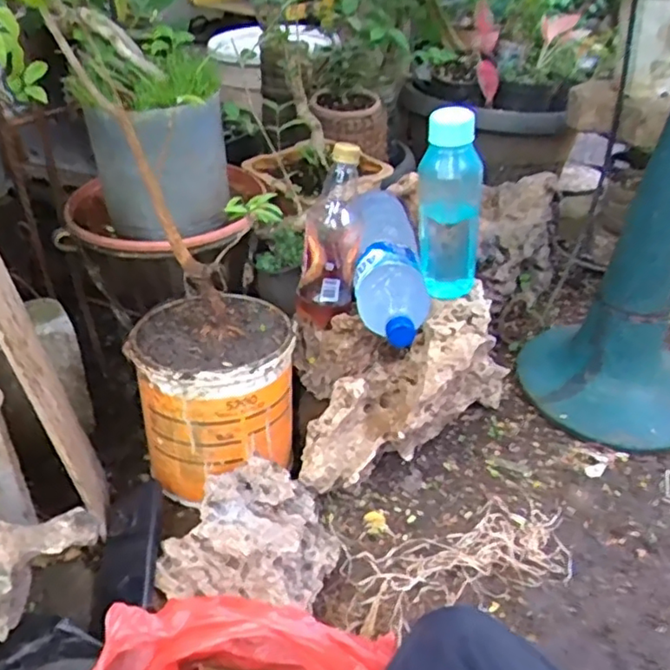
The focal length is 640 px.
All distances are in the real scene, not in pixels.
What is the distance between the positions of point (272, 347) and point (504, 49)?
133.9 cm

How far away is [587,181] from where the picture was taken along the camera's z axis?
1.969m

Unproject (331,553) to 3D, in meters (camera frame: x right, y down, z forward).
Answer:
(-0.003, 0.234, 0.682)

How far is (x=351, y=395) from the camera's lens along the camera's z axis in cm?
75.4

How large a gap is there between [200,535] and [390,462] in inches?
12.44

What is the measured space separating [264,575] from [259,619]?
0.096 m

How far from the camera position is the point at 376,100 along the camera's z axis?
1.104 m

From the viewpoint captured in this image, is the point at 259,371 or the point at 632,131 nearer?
the point at 259,371

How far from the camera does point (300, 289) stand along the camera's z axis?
2.581ft

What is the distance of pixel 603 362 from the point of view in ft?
3.011

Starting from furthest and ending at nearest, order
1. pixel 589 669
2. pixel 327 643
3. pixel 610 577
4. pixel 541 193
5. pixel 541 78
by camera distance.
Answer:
pixel 541 78
pixel 541 193
pixel 610 577
pixel 589 669
pixel 327 643

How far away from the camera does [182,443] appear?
2.262ft

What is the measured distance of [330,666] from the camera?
542 millimetres

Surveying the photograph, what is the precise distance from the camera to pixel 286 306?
0.813m

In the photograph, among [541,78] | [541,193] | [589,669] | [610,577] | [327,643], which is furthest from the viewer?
[541,78]

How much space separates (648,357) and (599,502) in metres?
0.256

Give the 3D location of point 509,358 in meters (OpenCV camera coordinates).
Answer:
(0.296, 0.041, 1.084)

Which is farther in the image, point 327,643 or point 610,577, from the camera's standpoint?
point 610,577

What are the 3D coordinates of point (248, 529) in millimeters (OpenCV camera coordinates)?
(-87, 196, 640)

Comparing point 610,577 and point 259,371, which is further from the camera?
point 610,577

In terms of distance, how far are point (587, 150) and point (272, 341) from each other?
1.816 metres

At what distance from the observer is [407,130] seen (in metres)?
1.565

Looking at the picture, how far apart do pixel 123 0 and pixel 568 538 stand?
96.3 cm
